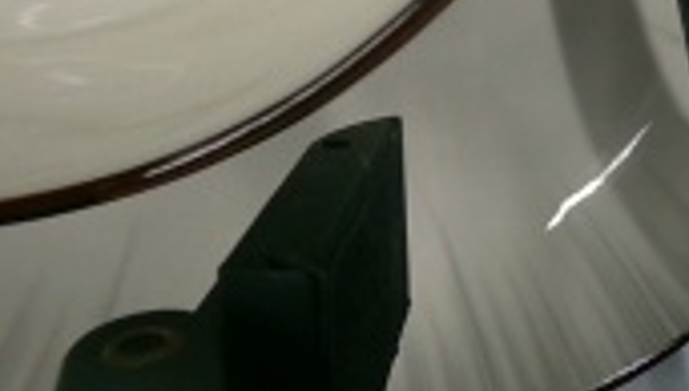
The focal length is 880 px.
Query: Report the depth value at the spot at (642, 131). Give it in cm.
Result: It's roughly 12.8 cm from the lens.
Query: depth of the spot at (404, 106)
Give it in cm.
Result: Roughly 13.4 cm from the viewpoint.
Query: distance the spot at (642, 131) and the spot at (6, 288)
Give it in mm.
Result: It's about 95 mm.
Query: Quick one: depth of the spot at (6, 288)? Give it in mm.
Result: Close to 138 mm.
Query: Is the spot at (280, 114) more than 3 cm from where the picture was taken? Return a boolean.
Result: True
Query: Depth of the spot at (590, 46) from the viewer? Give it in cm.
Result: 12.8 cm.
